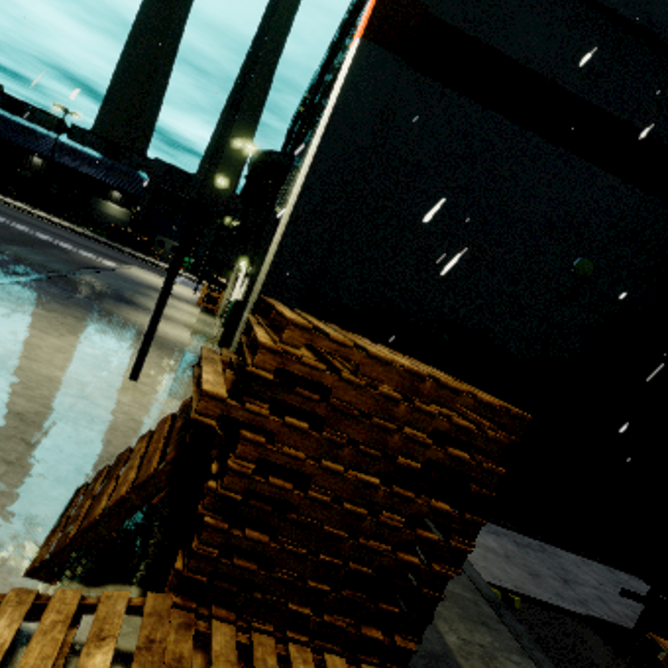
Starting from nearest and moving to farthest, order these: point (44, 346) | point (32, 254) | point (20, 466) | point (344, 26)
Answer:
point (20, 466), point (44, 346), point (344, 26), point (32, 254)

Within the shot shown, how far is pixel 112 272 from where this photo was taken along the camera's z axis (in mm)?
32830

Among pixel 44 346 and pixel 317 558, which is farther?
pixel 44 346

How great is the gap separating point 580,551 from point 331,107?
11.1 m

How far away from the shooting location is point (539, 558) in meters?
12.4

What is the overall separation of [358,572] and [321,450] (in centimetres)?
100

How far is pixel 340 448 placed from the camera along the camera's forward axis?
438cm

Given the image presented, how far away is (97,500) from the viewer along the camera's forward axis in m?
5.22

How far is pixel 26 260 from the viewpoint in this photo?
998 inches

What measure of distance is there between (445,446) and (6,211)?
170ft

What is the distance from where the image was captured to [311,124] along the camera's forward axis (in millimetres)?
21944

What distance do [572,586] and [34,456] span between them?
9.63 m

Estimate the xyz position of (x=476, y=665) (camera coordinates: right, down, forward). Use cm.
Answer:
(151, 353, 638)

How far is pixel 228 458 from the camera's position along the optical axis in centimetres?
432

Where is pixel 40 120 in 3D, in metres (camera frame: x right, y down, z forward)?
(-35.43, -25.11, 77.66)

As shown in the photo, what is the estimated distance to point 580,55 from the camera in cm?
1306

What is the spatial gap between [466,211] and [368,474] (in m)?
9.51

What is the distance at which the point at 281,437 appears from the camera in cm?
428

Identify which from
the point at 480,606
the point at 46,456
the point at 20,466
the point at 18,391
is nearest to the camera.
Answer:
the point at 20,466

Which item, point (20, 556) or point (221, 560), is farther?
point (20, 556)

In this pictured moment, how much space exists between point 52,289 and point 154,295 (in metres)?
10.8

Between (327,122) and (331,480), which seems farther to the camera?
(327,122)

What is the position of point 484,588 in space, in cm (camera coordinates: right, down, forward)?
(215, 369, 877)
